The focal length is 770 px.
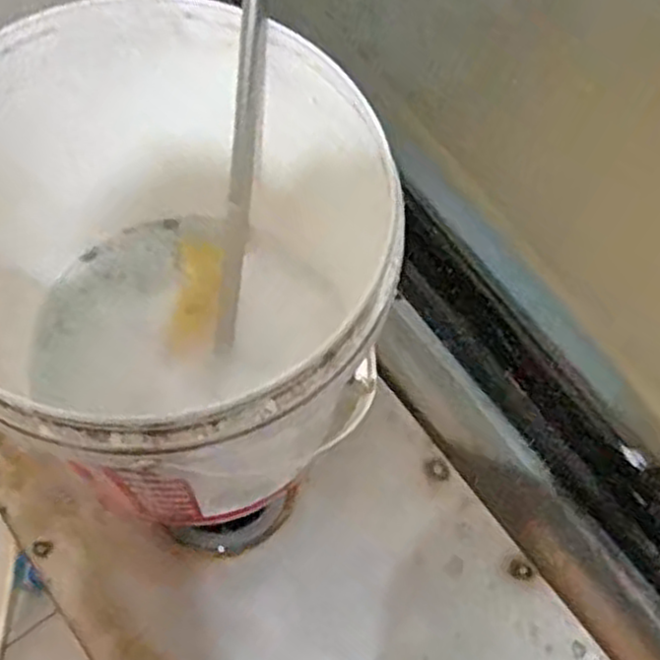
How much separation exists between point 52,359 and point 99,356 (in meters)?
0.039

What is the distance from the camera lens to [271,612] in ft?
2.289

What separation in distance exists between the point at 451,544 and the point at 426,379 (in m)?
0.177

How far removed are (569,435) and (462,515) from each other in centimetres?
12.9

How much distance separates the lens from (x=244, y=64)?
54.4 centimetres

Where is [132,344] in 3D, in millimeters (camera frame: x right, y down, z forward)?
(-171, 14, 669)

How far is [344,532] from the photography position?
2.367ft

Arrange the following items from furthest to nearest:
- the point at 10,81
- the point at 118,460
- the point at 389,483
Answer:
the point at 389,483
the point at 10,81
the point at 118,460

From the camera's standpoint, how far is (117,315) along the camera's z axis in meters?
0.676

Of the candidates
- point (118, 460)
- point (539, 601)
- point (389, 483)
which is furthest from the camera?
point (389, 483)

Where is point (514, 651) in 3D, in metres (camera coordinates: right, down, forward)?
(0.163, 0.283, 0.646)

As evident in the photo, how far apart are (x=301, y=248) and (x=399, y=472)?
0.795ft

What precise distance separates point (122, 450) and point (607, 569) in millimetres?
509

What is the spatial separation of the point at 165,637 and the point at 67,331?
29.0 cm

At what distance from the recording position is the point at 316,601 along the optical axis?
70.1 centimetres

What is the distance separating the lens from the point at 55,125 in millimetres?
591

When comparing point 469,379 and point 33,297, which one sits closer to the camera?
point 33,297

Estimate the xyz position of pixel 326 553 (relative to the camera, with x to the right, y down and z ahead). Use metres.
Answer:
(-0.003, 0.215, 0.717)

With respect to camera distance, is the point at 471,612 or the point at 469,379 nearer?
the point at 471,612

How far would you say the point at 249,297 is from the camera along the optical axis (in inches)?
30.68

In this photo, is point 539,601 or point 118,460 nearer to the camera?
point 118,460

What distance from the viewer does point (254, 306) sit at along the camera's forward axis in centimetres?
78.8

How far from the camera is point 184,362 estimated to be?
668 mm
